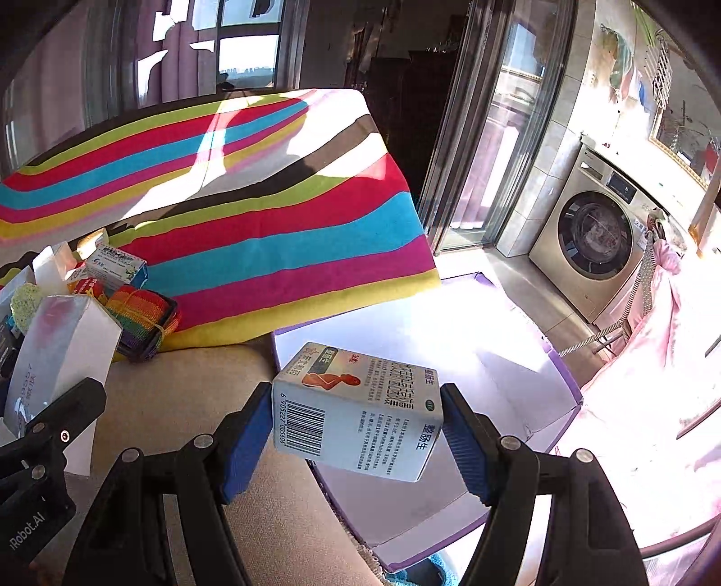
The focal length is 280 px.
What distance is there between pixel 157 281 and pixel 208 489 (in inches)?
9.95

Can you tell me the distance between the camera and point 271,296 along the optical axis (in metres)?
0.239

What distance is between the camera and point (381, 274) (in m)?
0.278

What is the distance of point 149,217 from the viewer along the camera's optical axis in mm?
306

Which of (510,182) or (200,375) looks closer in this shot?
(200,375)

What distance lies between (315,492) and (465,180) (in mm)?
1181

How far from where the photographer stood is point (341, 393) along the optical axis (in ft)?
0.326

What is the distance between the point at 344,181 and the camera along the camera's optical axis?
35.0 centimetres

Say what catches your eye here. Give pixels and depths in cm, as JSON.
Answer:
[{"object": "white medicine box", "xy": [361, 424], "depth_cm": 9.8}]

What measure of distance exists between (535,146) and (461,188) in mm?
582

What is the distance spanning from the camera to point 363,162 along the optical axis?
0.344m

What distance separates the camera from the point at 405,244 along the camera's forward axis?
0.310 m

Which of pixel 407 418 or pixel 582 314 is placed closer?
pixel 407 418

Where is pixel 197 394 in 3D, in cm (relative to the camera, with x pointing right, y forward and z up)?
(-11.0, 16.5, -5.8)

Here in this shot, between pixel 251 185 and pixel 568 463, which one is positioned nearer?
pixel 568 463

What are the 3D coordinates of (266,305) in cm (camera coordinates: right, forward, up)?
(-7.7, 23.1, 0.5)

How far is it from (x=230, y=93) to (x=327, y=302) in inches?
24.02

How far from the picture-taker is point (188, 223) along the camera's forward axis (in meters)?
0.300
